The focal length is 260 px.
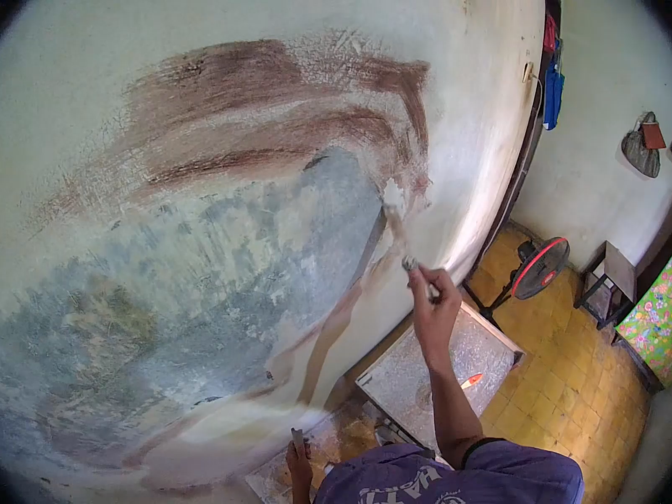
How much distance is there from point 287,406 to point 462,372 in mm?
626

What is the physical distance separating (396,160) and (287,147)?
0.184m

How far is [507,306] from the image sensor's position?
1628mm

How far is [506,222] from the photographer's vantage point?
2.101m

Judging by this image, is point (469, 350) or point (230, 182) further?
point (469, 350)

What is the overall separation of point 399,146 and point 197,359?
15.71 inches

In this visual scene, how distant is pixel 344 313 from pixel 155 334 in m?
0.376

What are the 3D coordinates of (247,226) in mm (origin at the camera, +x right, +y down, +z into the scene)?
(-85, -24, 237)

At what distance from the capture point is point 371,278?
517mm

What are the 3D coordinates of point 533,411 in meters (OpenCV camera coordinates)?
(1.335, 1.078, 1.098)

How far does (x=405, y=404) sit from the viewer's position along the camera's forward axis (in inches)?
29.07

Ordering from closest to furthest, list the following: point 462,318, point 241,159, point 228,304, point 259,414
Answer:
1. point 241,159
2. point 228,304
3. point 259,414
4. point 462,318

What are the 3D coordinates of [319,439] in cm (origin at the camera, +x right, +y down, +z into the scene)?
(-9.7, 109.0, 120.6)

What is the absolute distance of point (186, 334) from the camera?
0.250 meters

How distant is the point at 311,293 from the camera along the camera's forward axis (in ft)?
1.286

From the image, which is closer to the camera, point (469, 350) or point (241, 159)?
point (241, 159)

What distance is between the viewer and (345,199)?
1.042 feet

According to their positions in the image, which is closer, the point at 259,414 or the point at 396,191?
the point at 396,191

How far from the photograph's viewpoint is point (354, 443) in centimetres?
118.3

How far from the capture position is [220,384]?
0.355m

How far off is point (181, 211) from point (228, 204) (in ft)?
0.141

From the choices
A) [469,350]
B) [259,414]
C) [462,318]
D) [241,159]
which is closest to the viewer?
[241,159]

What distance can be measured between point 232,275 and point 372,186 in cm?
21.3
